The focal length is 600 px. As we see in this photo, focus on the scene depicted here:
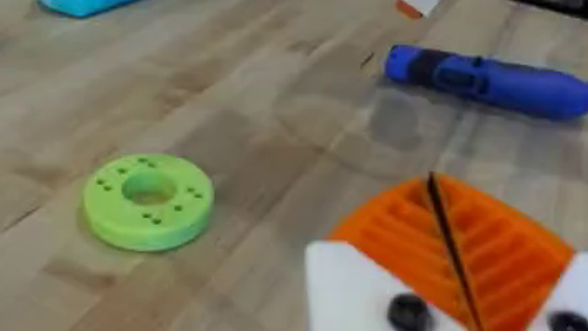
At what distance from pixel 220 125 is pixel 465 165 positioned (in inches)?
8.51

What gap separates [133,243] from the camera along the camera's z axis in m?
0.386

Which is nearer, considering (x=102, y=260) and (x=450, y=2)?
(x=102, y=260)

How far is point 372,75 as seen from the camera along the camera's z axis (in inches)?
25.44

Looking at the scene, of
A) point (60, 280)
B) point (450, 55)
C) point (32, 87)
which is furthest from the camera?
point (450, 55)

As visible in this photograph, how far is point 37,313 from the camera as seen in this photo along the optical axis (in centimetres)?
34.3

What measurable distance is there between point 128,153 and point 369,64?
30.4cm

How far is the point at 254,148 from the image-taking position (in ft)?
1.664

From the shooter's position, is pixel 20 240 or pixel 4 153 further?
pixel 4 153

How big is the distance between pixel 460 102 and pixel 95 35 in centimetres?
38.9

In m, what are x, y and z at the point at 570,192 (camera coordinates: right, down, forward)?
(0.231, 0.022, 0.513)

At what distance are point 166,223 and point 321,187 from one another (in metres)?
0.136

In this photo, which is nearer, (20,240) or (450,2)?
(20,240)

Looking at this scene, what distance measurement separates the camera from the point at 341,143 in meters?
0.529

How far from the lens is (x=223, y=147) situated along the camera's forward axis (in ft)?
1.653

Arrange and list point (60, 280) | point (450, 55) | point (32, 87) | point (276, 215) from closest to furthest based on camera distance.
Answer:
point (60, 280) < point (276, 215) < point (32, 87) < point (450, 55)

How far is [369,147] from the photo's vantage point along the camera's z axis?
532mm

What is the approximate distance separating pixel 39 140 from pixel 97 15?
0.830ft

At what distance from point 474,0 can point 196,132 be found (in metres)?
0.542

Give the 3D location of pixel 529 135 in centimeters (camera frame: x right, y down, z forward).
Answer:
(22.4, -2.8, 58.4)

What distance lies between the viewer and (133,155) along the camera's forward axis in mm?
444

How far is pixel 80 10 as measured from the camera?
66.6 cm

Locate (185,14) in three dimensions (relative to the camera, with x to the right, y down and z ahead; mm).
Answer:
(-129, -179, 716)
